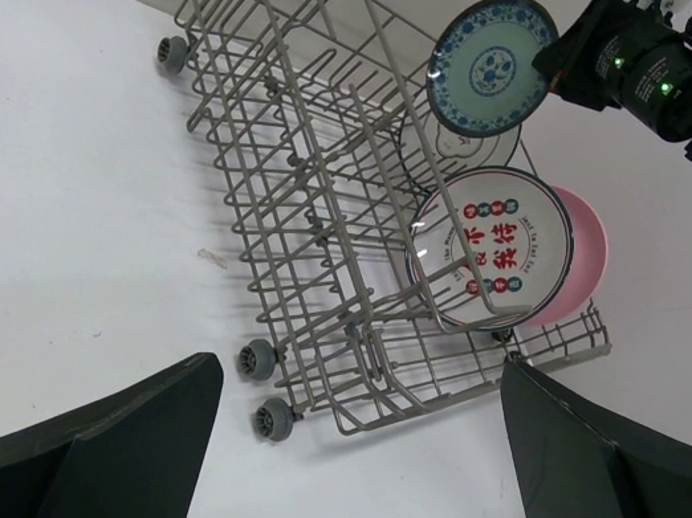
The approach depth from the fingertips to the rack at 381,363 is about 11 cm.
